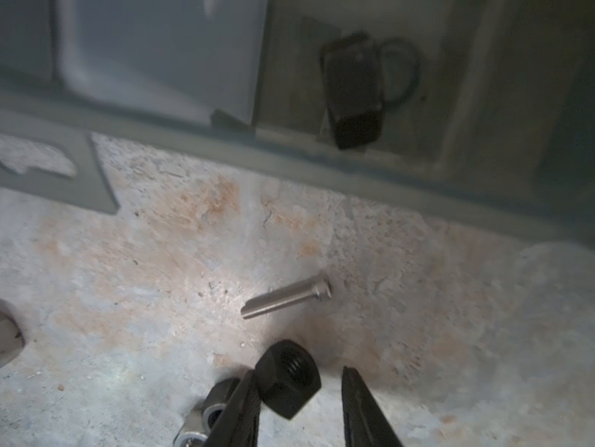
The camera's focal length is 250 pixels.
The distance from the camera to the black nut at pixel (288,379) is 0.08 m.
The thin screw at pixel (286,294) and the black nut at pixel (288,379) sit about 0.03 m from each other.
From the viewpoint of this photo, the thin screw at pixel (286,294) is 0.09 m away.
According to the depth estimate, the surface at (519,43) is 0.07 m from the camera.
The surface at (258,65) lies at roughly 0.08 m from the camera.
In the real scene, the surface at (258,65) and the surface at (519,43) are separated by 0.07 m, point to point.
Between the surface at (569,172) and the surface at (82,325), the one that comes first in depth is the surface at (569,172).
